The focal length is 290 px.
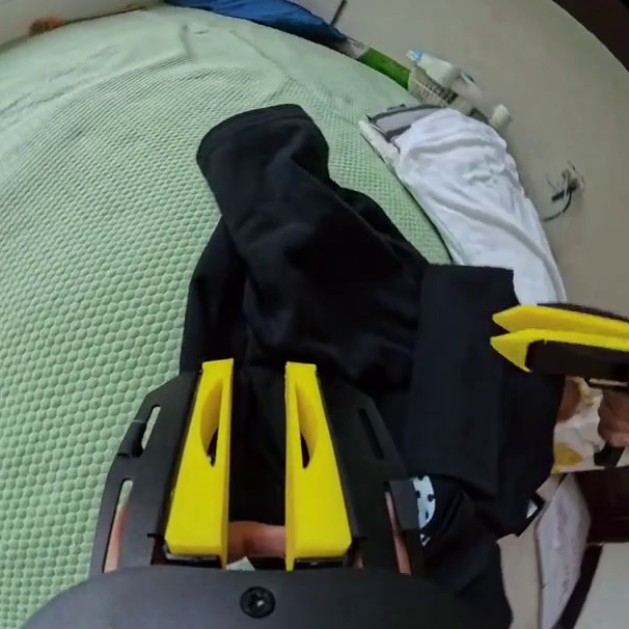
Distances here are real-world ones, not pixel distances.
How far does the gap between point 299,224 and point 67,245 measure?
0.157 m

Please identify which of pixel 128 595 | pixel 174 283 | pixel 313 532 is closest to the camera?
pixel 128 595

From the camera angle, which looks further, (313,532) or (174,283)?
(174,283)

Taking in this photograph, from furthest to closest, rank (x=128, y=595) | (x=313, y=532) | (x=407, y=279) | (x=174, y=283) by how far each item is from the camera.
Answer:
1. (x=407, y=279)
2. (x=174, y=283)
3. (x=313, y=532)
4. (x=128, y=595)

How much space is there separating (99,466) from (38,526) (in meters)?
0.055

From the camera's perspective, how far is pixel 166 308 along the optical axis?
0.536 ft

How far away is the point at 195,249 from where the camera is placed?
0.189 meters

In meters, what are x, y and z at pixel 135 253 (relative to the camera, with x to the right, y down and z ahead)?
(-0.116, -0.046, 0.171)

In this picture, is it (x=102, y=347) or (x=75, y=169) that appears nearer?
(x=102, y=347)

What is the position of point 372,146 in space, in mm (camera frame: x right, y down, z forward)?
(77, -211, 342)

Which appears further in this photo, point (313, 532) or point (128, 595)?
point (313, 532)

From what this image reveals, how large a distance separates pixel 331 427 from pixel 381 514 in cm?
3.2

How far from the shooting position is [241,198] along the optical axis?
173 mm

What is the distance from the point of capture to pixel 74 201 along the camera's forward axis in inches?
6.65

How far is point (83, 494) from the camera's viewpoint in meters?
0.099

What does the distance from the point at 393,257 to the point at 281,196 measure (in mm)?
93

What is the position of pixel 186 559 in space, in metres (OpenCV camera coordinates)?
(-0.028, 0.055, 0.046)

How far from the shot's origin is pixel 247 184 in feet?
0.583

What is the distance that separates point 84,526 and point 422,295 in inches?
10.89

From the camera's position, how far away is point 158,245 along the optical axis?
18.0cm

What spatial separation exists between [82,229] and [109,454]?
0.156m

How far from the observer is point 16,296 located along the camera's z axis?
0.125 metres

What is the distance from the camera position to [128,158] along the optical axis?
0.206 m
